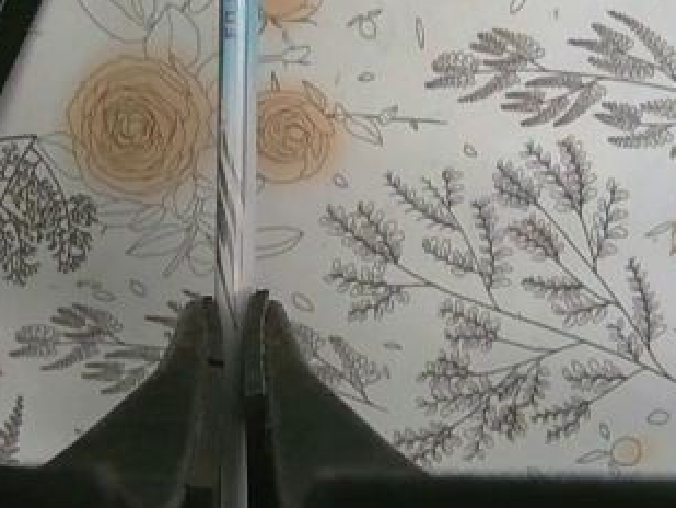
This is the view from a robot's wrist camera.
Which one is more distant from the lens: point (246, 62) or point (401, 12)?
Point (401, 12).

Now find how far point (125, 382) is from point (246, 62).
13.4cm.

In this picture, how far from the camera is point (620, 469)?
26.9cm.

Check whether the distance from the camera to point (313, 281) is below 61cm.
Yes.

Depth of point (421, 340) from the viewer?
25.6cm.

What's the length of the vector from point (7, 294) to point (421, 340)?
12.1cm.

the depth at point (125, 382)?
25.0cm.

